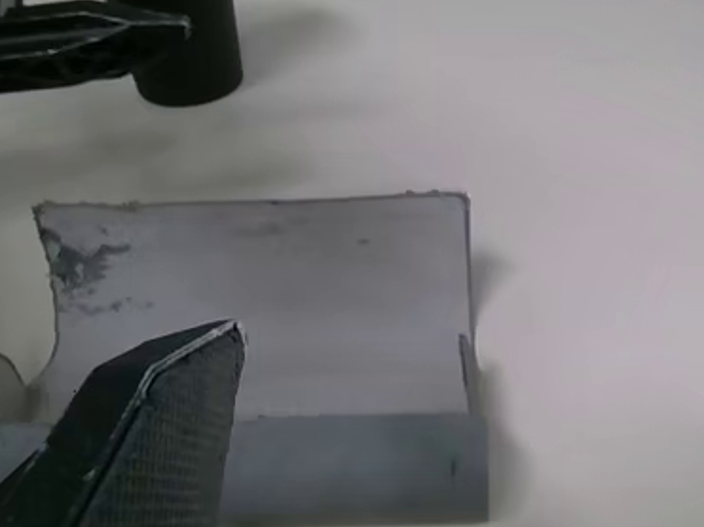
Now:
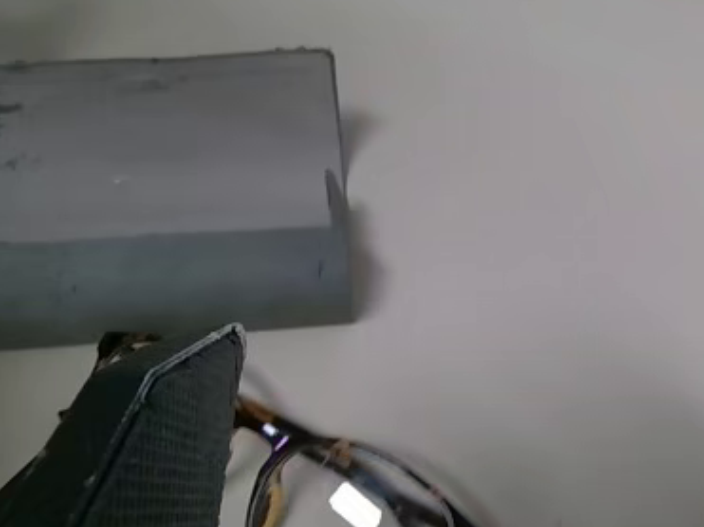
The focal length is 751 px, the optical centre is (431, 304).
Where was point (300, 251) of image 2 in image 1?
[433, 443]
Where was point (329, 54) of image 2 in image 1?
[464, 197]
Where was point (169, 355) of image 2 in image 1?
on the gripper
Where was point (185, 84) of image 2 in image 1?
[304, 228]
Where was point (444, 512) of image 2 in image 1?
out of view
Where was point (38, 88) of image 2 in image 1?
[150, 229]
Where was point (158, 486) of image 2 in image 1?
on the gripper
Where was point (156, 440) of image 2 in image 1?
on the gripper
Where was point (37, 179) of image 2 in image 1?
[140, 323]
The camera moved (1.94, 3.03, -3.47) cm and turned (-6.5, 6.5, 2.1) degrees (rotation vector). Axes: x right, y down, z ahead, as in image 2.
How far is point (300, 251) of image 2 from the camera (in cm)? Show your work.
Same point in image 1: (433, 443)
Lens distortion: small
Corrected for the turn = (433, 443) rotated by (6.5, -6.5, -2.1) degrees = (351, 358)
Parallax in y = 358 - 251 = 107 px
Pixels from centre = 358 - 304 = 54 px
Depth = (focal length * move down - pixels from centre * move ahead) / parallax = (751 * 3.03 - 54 * (-3.47)) / 107 = (2275.53 - (-187.38)) / 107 = 2462.91 / 107 = 23.0 cm
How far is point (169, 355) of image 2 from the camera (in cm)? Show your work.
Same point in image 1: it moves with the camera, so can't triangulate
Depth ≈ 8.2 cm
